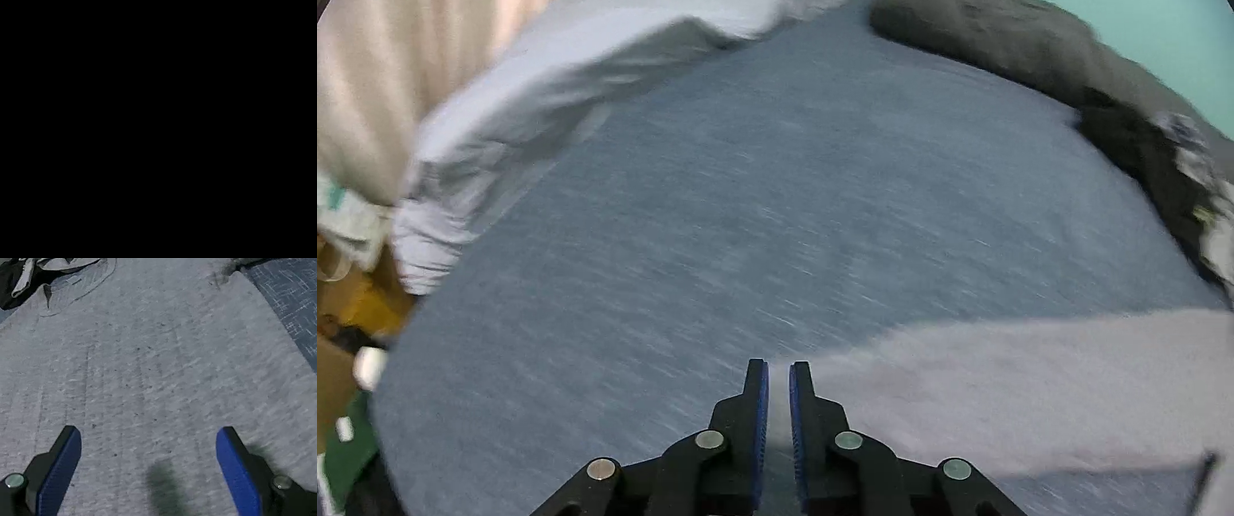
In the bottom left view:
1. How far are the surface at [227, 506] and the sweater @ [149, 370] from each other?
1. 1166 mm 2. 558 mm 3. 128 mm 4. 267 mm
3
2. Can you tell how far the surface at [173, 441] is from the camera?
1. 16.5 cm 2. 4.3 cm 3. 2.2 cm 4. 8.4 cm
1
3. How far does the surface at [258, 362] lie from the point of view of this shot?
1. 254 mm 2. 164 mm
2
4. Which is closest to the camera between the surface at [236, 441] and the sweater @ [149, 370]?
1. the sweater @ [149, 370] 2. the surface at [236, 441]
2
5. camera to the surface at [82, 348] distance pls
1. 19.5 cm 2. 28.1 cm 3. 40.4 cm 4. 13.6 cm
2
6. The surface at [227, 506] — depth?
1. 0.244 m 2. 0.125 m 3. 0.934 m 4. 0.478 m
2
